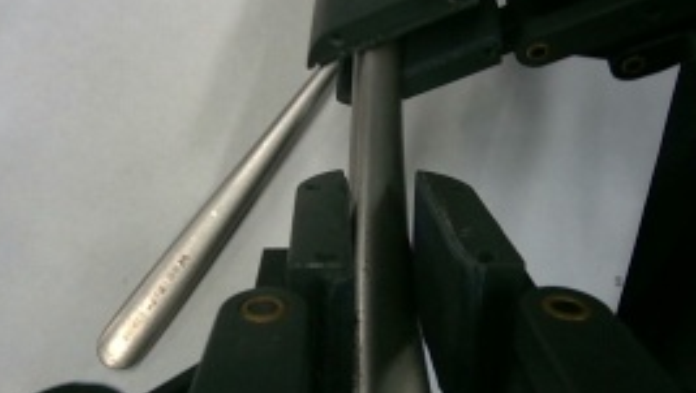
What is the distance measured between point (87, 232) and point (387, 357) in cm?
11.8

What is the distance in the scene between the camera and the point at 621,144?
7.28 inches

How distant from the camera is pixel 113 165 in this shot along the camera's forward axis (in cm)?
16.8

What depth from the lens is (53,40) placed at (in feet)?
0.56

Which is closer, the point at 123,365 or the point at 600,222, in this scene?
the point at 123,365

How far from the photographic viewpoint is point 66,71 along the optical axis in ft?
0.56

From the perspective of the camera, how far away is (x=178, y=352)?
0.16m

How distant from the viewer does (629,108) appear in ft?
0.61

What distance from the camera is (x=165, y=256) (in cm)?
16.6

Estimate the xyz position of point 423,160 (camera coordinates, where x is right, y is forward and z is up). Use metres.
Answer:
(0.024, 0.178, 0.012)

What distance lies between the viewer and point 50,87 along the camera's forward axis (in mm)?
169

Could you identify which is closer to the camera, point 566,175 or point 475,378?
point 475,378

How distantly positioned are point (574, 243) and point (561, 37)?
7.6 centimetres

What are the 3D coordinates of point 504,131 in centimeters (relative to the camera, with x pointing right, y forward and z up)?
(5.0, 18.2, 2.1)

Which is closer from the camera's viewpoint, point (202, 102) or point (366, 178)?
point (366, 178)

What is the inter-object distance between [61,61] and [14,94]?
17mm

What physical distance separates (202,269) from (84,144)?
5.2 cm

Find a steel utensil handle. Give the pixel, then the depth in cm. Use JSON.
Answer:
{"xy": [379, 128], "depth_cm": 9.5}
